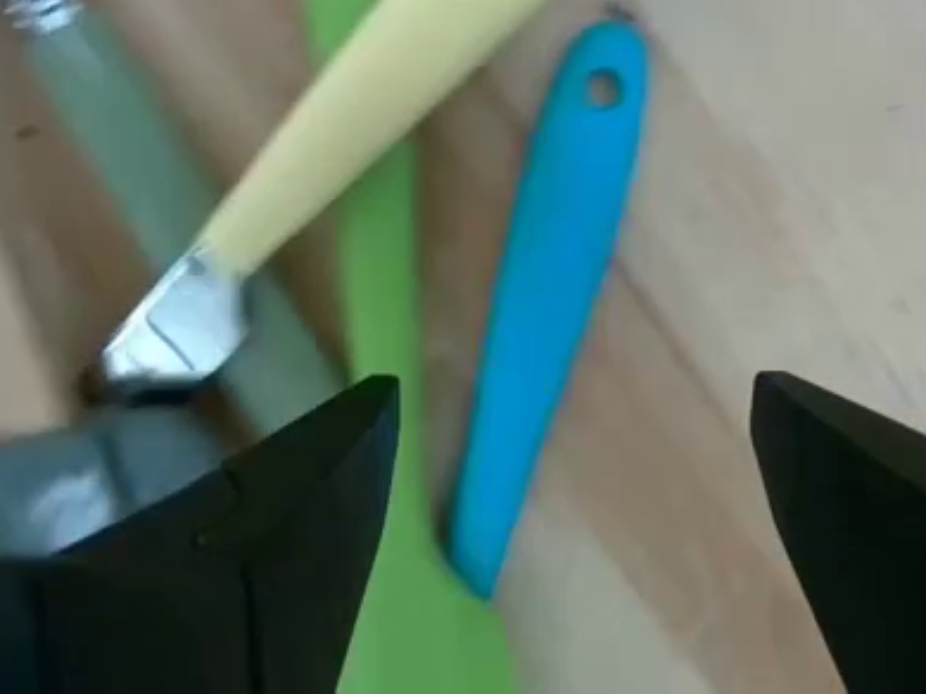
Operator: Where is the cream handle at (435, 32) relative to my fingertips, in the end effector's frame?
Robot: 2.0 cm to the left; 4.9 cm up; 0.9 cm forward.
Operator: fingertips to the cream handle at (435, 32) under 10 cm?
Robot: Yes.
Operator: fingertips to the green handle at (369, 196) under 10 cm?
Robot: Yes.
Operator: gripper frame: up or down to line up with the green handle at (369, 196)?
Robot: Up.
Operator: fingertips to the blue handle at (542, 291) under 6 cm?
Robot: Yes.
